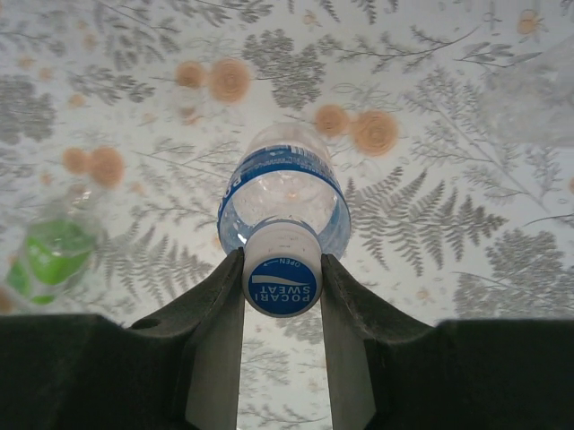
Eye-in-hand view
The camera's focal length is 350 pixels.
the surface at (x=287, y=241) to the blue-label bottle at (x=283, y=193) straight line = 3.4 cm
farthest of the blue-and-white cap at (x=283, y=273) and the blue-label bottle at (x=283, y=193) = The blue-label bottle
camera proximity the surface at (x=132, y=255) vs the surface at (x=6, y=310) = The surface at (x=132, y=255)
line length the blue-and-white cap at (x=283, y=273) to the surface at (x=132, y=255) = 33.6 cm
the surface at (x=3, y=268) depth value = 46.3 cm
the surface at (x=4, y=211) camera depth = 44.2 cm
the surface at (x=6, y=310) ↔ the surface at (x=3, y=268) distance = 6.2 cm
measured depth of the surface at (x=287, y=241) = 12.8 cm
